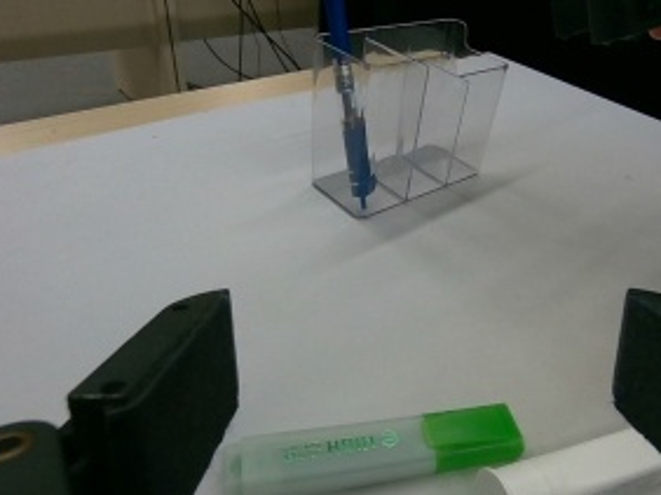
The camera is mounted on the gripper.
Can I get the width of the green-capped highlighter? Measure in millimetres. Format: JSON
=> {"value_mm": 23}
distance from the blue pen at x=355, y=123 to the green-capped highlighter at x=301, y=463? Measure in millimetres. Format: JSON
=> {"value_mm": 200}
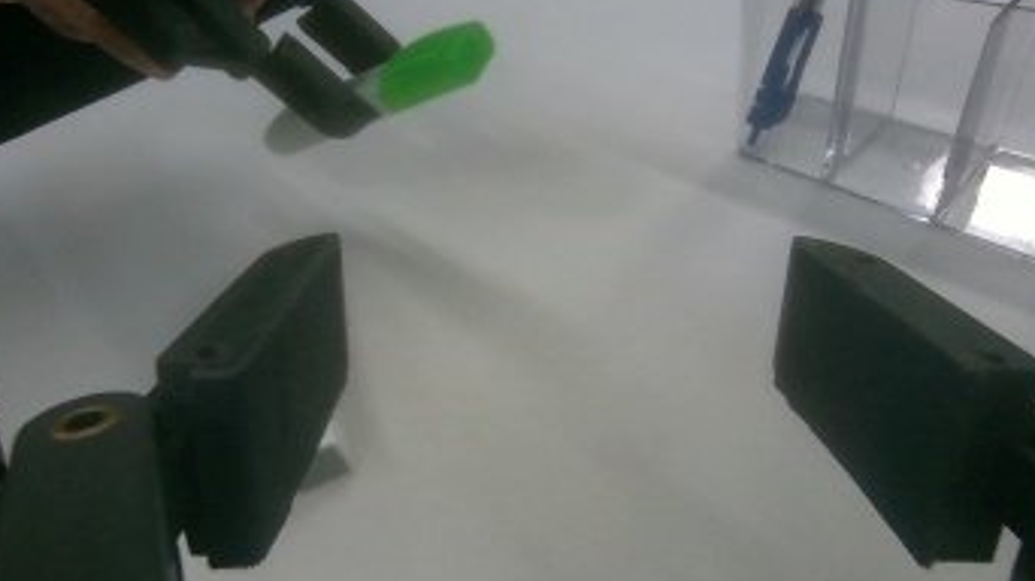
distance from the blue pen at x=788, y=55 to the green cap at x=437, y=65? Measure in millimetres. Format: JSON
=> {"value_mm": 133}
